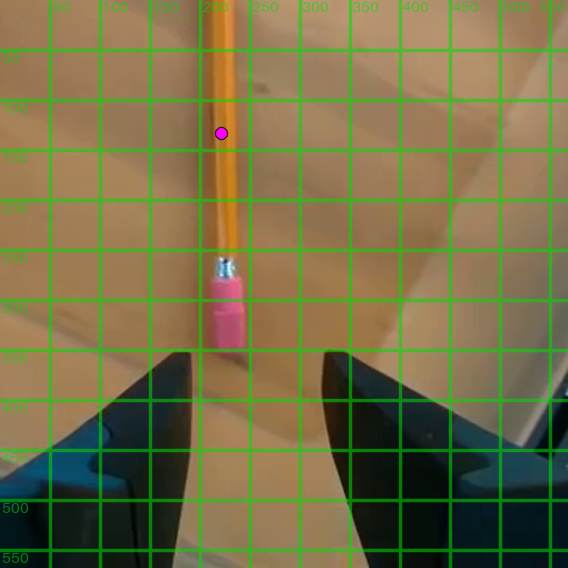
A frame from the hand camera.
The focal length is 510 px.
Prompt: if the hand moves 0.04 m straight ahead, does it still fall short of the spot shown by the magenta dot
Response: yes

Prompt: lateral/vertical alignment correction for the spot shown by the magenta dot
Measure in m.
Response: left by 0.009, then up by 0.044

